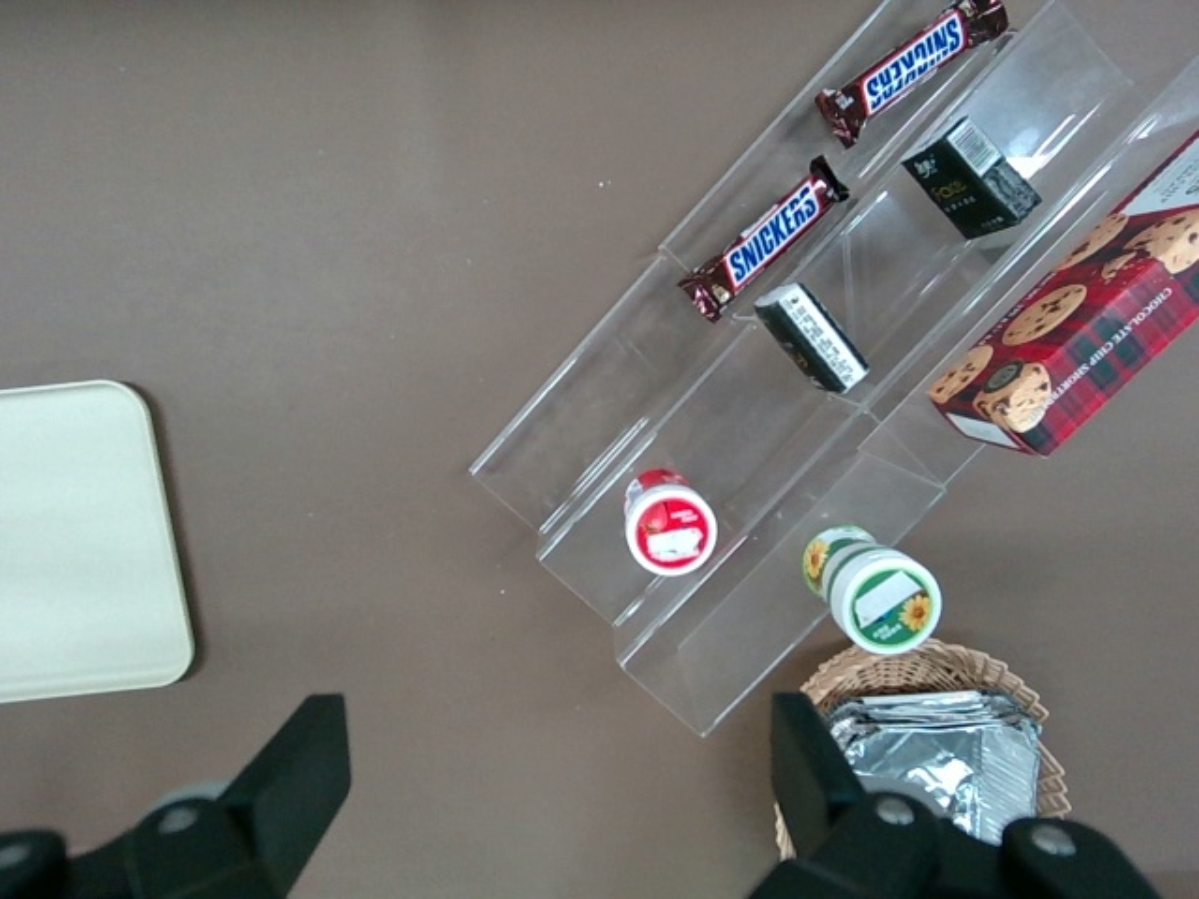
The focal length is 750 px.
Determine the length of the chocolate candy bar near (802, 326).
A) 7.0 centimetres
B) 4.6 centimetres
A)
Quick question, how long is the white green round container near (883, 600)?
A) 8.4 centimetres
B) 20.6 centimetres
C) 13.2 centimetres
A)
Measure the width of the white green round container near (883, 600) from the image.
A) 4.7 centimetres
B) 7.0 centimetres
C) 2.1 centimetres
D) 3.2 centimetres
A)
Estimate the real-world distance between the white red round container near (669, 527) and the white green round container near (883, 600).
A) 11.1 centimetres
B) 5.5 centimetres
A)
